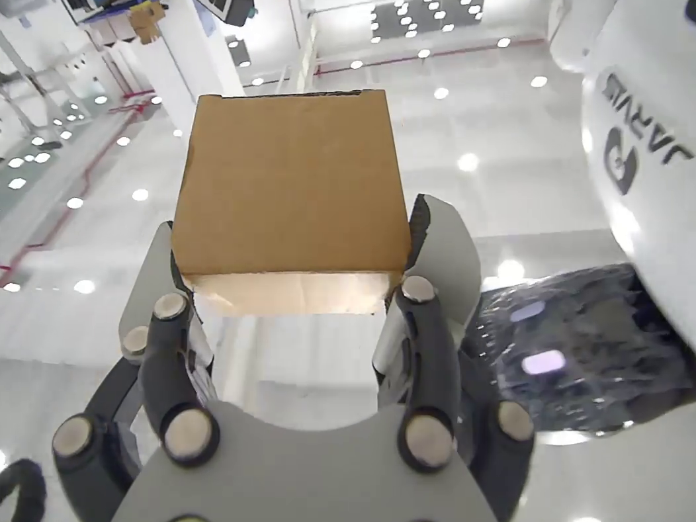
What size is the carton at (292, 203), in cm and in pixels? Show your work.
Physical size ≈ 7.6 cm
Edges: (176, 208), (404, 200)
Size in the image = sqrt((404 - 176)^2 + (208 - 200)^2) = 228 px
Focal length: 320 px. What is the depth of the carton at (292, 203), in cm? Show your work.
Distance from the camera = focal length * physical size / size in the image = 320 * 7.6 / 228 = 10.7 cm
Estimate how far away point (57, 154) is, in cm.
496.7
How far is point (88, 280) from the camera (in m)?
3.907
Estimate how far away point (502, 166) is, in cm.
419.7
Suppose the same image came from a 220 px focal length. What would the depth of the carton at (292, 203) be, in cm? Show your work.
Distance from the camera = focal length * physical size / size in the image = 220 * 7.6 / 228 = 7.3 cm
